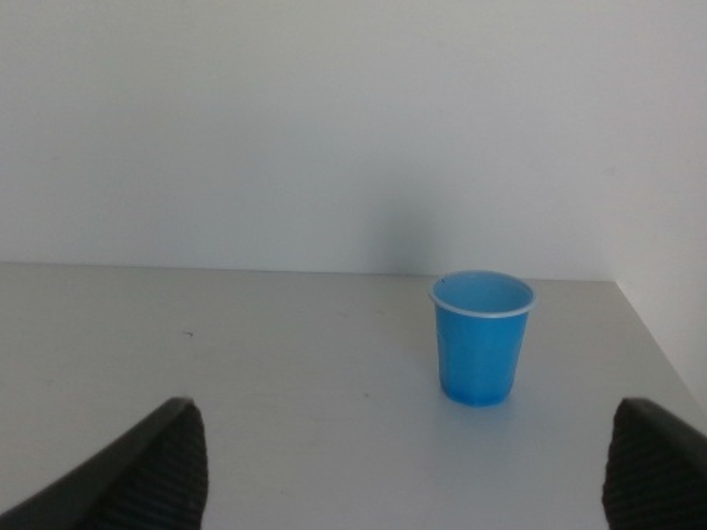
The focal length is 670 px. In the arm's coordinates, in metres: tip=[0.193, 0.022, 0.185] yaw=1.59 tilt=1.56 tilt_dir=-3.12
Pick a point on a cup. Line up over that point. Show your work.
Cup: at (480, 339)
Where the gripper would land: below the image
Error right in the image ≈ 0.061 m
Error up in the image ≈ 0.284 m
Image right, in the arm's axes = (cos(yaw), sin(yaw)) = (cos(1.59), sin(1.59)) = (-0.019, 1.000)
Image up, in the arm's axes = (-sin(yaw), cos(yaw)) = (-1.000, -0.019)
Move = error right × image right + error up × image up = 0.061 × (-0.019, 1.000) + 0.284 × (-1.000, -0.019) = (-0.285, 0.056) m
Target = tip + move = (0.193, 0.022) + (-0.285, 0.056) = (-0.092, 0.078) m
Length of the move = √((-0.285)² + 0.056²) = 0.290 m
Already lined up (within 0.02 m)? 0.290 ≥ 0.02, so no
